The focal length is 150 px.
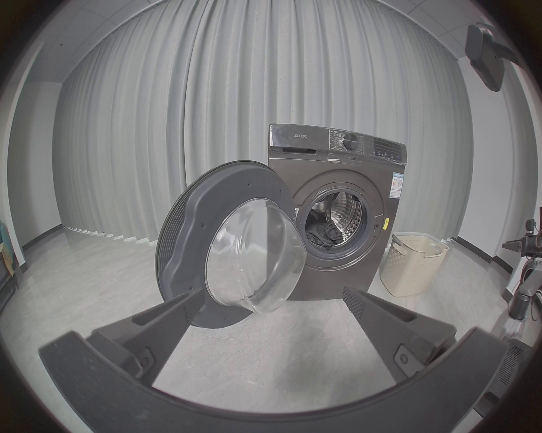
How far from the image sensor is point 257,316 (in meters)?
0.649

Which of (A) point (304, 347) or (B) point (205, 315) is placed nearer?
(B) point (205, 315)

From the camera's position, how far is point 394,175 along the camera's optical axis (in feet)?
1.601

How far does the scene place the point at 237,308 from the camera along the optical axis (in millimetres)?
359

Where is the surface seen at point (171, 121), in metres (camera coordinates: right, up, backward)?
(-0.752, 0.724, -0.862)

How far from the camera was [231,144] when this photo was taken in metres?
0.952

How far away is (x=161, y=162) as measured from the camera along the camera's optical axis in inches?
38.51

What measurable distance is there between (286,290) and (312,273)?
1.127 ft

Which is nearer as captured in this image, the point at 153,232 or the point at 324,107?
the point at 324,107

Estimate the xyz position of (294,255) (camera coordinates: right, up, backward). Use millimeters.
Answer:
(65, -107, -391)

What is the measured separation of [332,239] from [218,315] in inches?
23.37

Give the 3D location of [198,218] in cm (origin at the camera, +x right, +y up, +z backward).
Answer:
(-11.7, -0.4, -22.7)

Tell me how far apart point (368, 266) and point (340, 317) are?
30.2 centimetres

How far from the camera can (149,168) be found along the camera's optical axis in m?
0.971

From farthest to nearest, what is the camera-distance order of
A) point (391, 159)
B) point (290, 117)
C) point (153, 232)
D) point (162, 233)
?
point (153, 232)
point (290, 117)
point (391, 159)
point (162, 233)

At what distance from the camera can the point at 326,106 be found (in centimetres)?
83.2

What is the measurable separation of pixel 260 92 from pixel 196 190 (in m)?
1.009

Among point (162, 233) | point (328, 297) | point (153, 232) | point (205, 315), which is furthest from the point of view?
point (153, 232)

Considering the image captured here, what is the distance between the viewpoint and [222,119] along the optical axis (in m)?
0.914

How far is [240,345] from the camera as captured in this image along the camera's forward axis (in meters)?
0.495

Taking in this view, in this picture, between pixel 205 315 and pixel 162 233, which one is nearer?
pixel 162 233

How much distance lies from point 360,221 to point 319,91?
3.010 ft

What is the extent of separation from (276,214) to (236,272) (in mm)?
167
